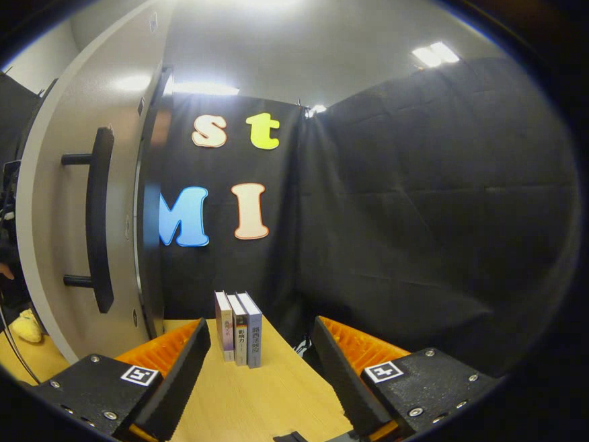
Say which is more distant from the camera: the spot at (313, 89) or the spot at (180, 336).
The spot at (313, 89)
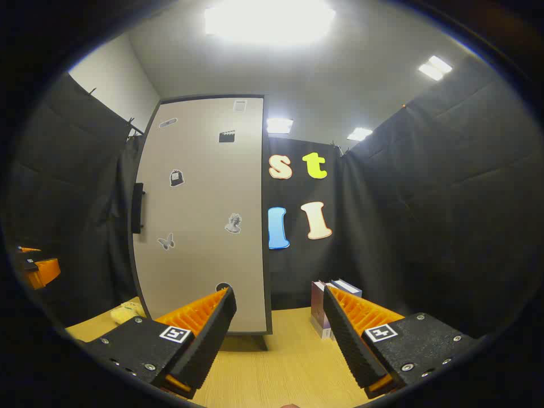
Say which is more distant from the camera: the spot at (334, 262) or the spot at (285, 161).
The spot at (285, 161)
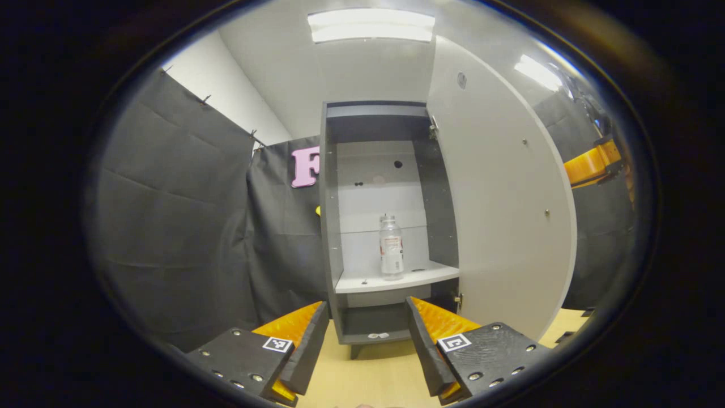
Say which is more distant from the camera: the spot at (363, 95) or the smooth pale shelf located at (396, 278).
The spot at (363, 95)
